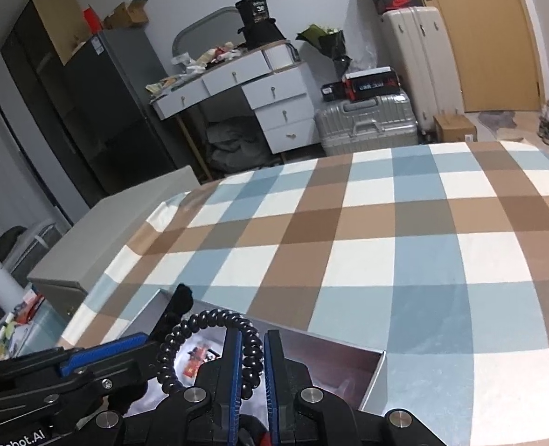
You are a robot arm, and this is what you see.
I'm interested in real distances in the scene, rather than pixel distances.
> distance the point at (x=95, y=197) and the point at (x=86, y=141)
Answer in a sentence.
That's roughly 62 centimetres.
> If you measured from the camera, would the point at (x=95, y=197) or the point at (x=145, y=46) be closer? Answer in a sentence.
That's the point at (x=145, y=46).
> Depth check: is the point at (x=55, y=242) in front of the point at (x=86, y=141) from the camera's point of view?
Yes.
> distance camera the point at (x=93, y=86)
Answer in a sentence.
I'd estimate 161 centimetres.
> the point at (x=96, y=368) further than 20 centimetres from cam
No.
